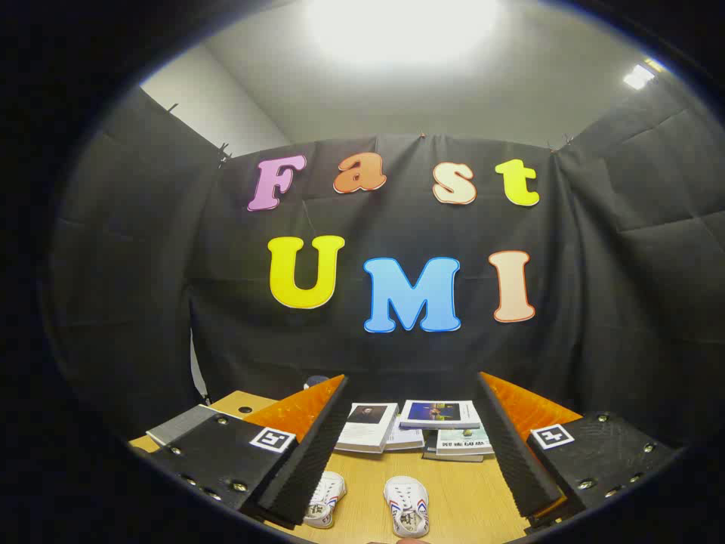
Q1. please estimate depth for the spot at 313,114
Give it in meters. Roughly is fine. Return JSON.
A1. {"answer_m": 2.46}

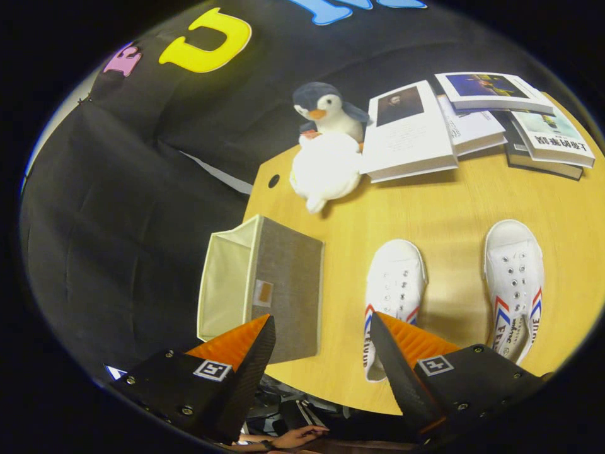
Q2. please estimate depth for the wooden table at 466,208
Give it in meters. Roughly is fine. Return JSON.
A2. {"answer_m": 0.24}

